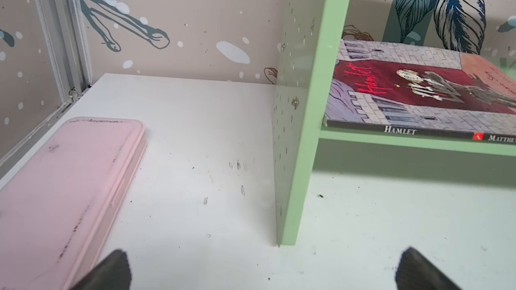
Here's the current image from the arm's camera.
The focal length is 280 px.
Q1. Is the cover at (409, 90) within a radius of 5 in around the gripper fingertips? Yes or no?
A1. no

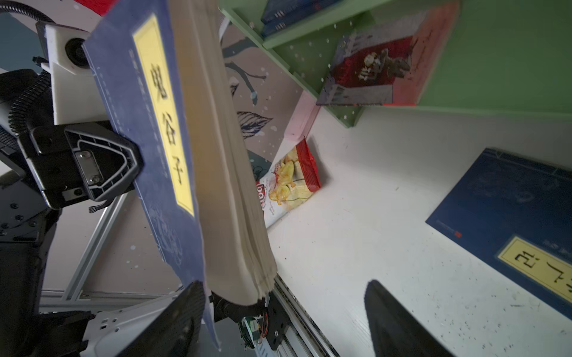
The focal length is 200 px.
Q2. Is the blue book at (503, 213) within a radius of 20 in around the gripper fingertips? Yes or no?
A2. yes

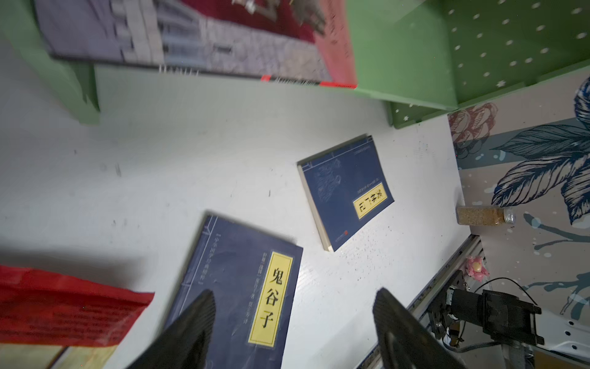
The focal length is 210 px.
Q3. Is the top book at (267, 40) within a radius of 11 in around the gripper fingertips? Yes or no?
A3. yes

